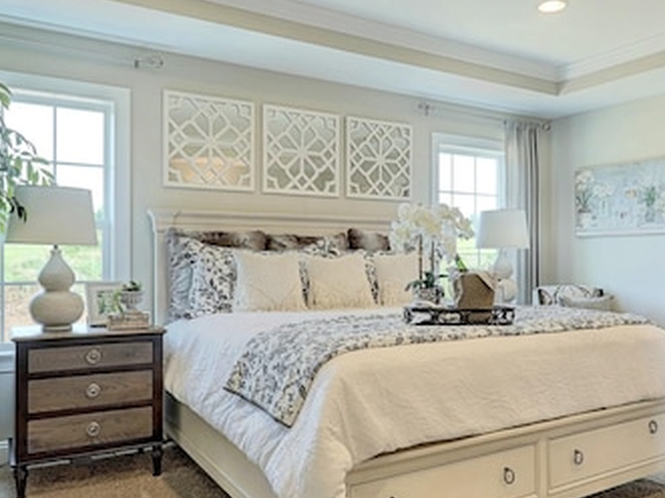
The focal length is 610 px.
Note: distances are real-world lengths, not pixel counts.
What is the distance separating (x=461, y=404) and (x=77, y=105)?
298 centimetres

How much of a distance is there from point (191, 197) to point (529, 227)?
2989 millimetres

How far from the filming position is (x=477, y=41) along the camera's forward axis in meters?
4.23

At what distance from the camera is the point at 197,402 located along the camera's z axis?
9.35ft

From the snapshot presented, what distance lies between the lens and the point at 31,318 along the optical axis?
3.54 meters

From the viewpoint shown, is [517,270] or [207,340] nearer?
[207,340]

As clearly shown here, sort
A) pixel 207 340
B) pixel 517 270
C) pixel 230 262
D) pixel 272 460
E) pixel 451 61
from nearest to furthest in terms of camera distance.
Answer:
pixel 272 460 → pixel 207 340 → pixel 230 262 → pixel 451 61 → pixel 517 270

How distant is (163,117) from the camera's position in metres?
3.96

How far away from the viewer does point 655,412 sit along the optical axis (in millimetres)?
2715

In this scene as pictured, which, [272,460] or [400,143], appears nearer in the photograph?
[272,460]

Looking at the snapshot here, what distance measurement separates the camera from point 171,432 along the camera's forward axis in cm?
355

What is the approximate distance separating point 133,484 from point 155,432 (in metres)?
0.26

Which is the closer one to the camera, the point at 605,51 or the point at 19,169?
the point at 19,169

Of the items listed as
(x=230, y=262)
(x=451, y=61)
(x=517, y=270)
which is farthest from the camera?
(x=517, y=270)

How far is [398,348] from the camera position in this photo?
7.00 feet

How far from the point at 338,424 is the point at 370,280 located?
2.03 meters

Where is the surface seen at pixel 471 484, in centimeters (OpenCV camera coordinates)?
(51, 86, 220)

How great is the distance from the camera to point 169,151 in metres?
3.97

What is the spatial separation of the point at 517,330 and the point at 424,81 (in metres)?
2.54

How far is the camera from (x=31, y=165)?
127 inches

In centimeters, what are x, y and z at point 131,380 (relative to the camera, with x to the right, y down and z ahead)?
(-100, 66, 316)

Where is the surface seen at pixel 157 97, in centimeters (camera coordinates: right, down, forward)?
(-108, -95, 395)

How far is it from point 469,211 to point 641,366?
113 inches
